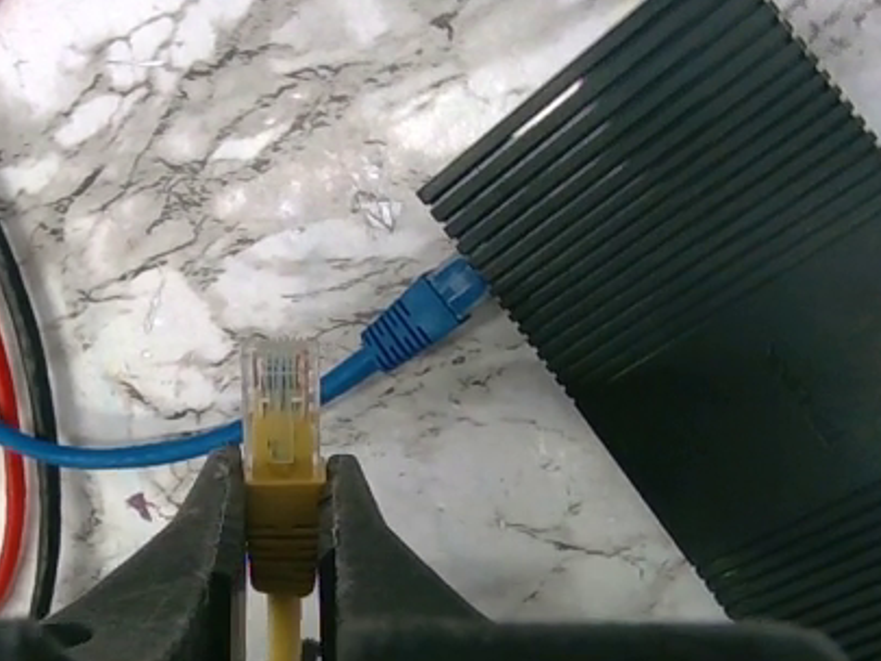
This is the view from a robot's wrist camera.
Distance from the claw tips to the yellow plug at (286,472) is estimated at 19 mm.
